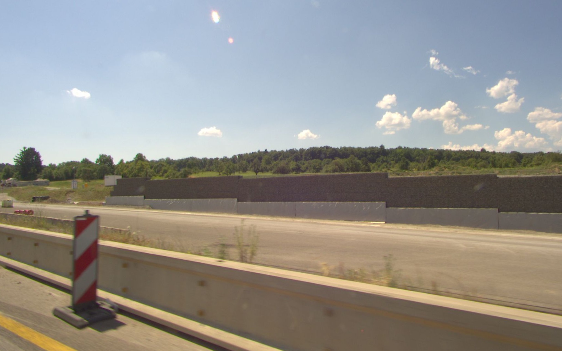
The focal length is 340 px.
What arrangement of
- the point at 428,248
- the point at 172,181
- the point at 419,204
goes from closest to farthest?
the point at 428,248
the point at 419,204
the point at 172,181

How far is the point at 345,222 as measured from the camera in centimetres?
3323

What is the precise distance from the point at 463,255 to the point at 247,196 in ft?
105

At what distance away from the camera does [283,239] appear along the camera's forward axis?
20.3 meters

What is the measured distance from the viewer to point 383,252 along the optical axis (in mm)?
16212

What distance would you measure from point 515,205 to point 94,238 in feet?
109

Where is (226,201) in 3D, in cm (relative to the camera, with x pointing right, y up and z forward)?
(-751, -343, 4663)

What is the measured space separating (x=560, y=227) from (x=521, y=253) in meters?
14.3

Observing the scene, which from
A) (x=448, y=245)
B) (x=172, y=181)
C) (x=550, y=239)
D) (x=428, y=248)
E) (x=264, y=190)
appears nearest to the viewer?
(x=428, y=248)

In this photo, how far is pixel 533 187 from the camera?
91.2ft

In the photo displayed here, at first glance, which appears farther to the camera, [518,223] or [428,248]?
[518,223]

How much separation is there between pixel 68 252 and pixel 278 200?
121 ft

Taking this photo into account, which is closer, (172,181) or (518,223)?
(518,223)

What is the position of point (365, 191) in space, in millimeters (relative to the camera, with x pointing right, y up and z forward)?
(9070, -1702, 36049)

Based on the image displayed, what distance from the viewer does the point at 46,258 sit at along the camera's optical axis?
604 cm

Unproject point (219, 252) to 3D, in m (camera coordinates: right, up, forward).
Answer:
(-2.87, -3.50, 15.94)

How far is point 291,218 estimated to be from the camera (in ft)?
121

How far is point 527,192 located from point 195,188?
4054 centimetres

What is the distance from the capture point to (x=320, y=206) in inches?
1519

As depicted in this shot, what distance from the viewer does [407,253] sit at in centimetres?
1624

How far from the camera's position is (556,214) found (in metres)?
26.7

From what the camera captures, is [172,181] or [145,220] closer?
[145,220]

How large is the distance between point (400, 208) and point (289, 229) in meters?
13.8
